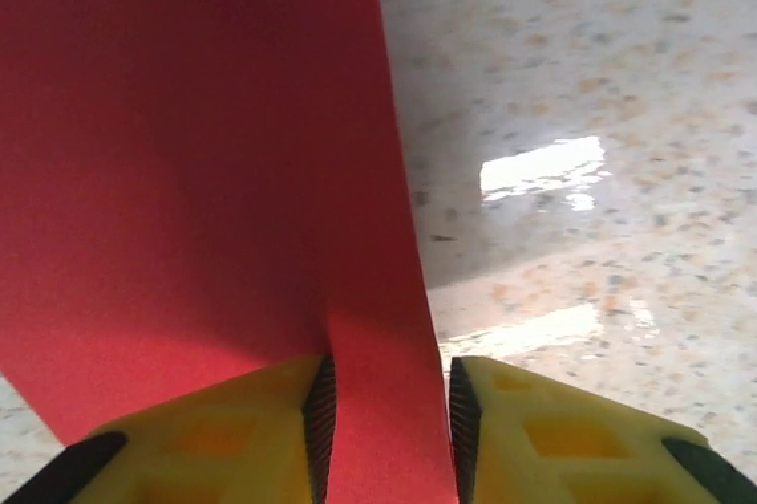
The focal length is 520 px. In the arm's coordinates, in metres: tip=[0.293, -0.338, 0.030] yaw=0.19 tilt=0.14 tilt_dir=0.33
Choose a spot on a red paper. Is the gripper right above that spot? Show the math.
Red paper: pixel (173, 138)
Spot straight below the gripper: (382, 324)
Error right in the image ≈ -0.035 m
Error up in the image ≈ 0.042 m
Image right, in the arm's axes = (cos(yaw), sin(yaw)) = (cos(0.19), sin(0.19)) = (0.982, 0.189)
Image up, in the arm's axes = (-sin(yaw), cos(yaw)) = (-0.189, 0.982)
Move = error right · image right + error up · image up = -0.035 · (0.982, 0.189) + 0.042 · (-0.189, 0.982) = (-0.042, 0.035) m
Target = tip + move = (0.293, -0.338) + (-0.042, 0.035) = (0.251, -0.303) m
Length of the move = √((-0.042)² + 0.035²) = 0.055 m
Lined up (within 0.02 m)? 0.055 ≥ 0.02, so no
